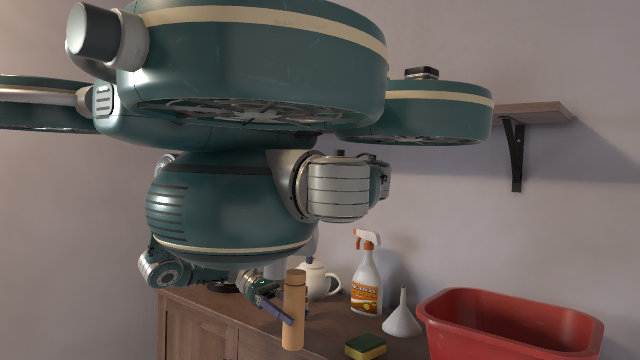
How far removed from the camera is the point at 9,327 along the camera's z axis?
1511 mm

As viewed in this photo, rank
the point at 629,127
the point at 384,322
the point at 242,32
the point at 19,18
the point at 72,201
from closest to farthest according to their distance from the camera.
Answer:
the point at 242,32 → the point at 629,127 → the point at 384,322 → the point at 19,18 → the point at 72,201

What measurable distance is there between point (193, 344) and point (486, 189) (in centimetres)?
108.0

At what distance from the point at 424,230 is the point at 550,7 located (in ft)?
2.318

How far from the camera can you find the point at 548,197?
1051 mm

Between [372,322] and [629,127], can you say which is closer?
[629,127]

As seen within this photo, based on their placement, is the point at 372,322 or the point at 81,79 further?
the point at 81,79

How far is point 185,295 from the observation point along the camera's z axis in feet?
4.568

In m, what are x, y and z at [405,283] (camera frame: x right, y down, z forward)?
(0.281, 0.340, 1.309)

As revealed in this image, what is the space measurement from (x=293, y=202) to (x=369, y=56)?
0.306 m

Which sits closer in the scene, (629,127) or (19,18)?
(629,127)

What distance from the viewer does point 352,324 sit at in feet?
3.919

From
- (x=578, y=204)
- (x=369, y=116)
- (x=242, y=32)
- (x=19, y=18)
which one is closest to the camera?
(x=242, y=32)

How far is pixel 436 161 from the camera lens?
1.240 metres

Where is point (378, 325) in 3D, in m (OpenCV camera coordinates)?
(0.176, 0.437, 1.194)

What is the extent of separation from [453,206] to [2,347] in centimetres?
171.6

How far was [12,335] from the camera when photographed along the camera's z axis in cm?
152.0

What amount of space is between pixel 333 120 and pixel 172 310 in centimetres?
127.9

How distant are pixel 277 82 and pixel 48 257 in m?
1.751

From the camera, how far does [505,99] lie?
111.4cm

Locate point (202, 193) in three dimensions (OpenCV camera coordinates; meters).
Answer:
(-0.161, 0.019, 0.546)

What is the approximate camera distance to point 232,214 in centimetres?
54.2

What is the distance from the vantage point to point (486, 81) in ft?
3.757
